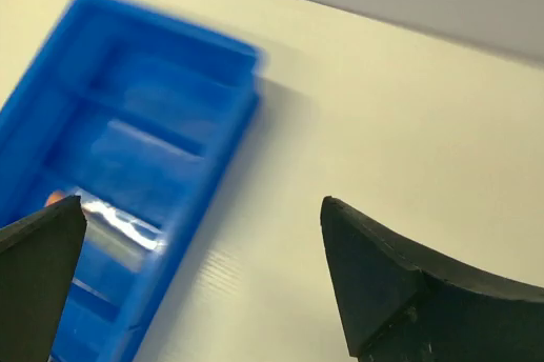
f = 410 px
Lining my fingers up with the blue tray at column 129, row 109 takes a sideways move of 4 inches to the left.
